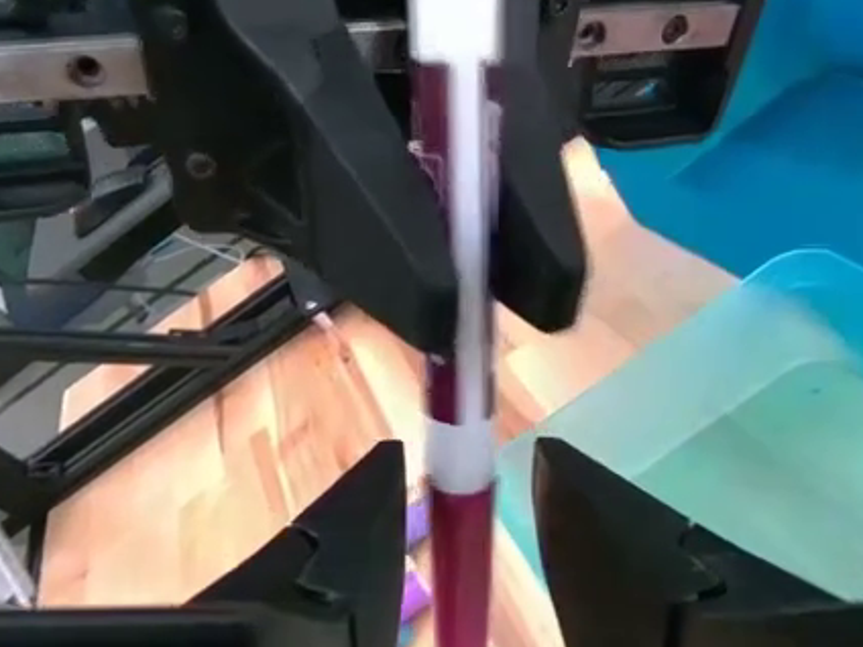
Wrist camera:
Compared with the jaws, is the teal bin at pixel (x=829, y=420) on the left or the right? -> From what I can see, right.
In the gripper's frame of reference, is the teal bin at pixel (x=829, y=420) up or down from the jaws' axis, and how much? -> Move the gripper 8.1 centimeters down.
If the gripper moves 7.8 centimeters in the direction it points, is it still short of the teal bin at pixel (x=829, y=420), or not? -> yes
